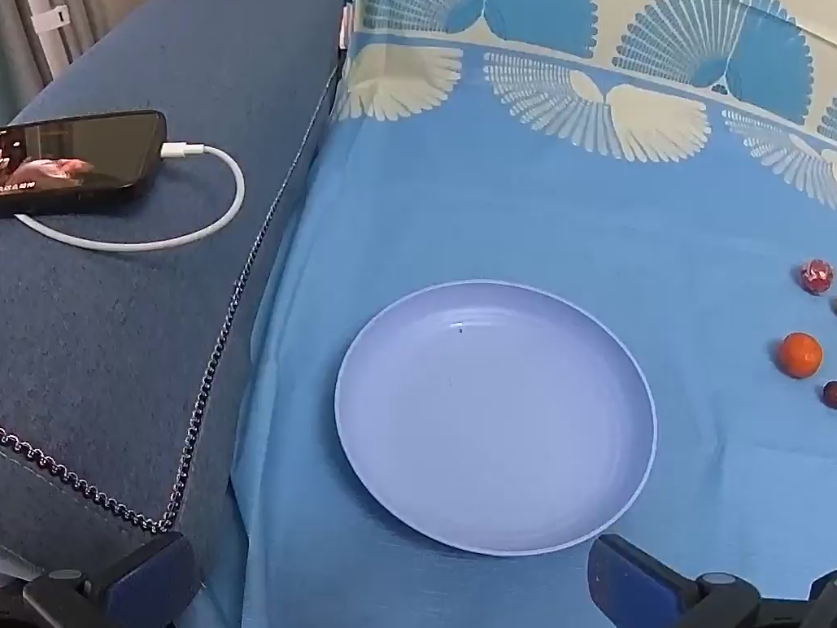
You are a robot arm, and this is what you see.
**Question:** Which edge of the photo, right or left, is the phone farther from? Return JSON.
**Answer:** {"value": "right"}

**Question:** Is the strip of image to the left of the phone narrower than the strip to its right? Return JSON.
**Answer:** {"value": "yes"}

